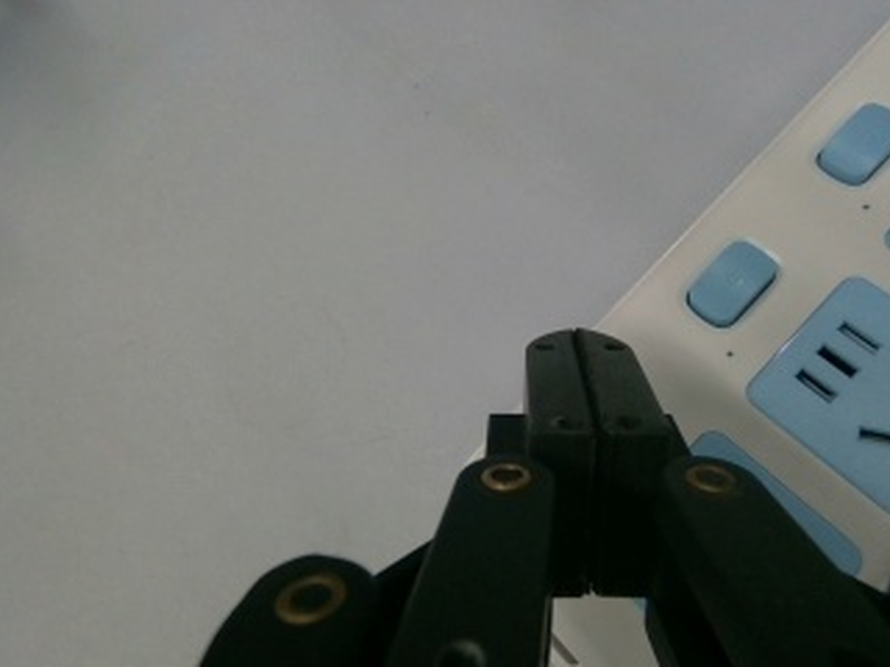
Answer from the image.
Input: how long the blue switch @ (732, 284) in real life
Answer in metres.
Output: about 0.02 metres
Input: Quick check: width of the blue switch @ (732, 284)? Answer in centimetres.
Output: about 1 centimetre
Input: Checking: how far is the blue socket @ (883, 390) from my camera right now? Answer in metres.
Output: about 0.11 metres
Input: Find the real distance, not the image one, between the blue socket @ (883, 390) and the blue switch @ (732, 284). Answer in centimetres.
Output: about 3 centimetres
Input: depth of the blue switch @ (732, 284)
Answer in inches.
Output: about 5 inches
